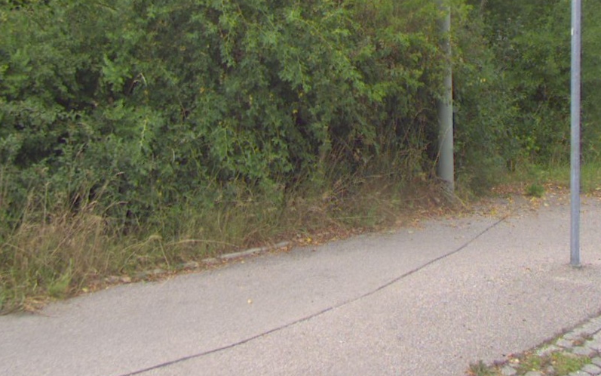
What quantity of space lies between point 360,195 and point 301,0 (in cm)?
187

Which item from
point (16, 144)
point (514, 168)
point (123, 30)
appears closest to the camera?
point (16, 144)

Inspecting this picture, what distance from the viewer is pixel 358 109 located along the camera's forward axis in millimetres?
6658

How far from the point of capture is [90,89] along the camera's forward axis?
246 inches

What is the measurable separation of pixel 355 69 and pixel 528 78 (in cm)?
576

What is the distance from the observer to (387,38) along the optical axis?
698cm

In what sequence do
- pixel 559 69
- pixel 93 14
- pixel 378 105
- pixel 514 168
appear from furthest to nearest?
pixel 559 69, pixel 514 168, pixel 378 105, pixel 93 14

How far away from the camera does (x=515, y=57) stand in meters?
9.79

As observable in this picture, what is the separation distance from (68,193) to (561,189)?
6.23m

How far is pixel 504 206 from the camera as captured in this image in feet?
26.4

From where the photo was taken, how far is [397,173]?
27.1 feet

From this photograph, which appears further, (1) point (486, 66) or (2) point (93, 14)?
(1) point (486, 66)

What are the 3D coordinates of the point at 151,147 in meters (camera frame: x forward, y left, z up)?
(5.05, 1.01, 0.26)

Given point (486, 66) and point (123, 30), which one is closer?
point (123, 30)

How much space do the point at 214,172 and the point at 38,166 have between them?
1.51 metres

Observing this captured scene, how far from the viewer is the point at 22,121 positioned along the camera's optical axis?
5.49 metres

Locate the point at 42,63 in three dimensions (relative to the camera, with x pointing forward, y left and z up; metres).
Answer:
(5.69, 2.03, 0.93)

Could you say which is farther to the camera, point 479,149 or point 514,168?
point 514,168

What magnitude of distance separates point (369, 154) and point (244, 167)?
5.26ft

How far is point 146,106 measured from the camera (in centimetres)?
558

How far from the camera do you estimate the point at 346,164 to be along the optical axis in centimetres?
723

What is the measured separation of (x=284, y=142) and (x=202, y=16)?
4.09ft

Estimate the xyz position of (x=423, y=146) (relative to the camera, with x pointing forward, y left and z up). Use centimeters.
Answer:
(791, -126, 43)
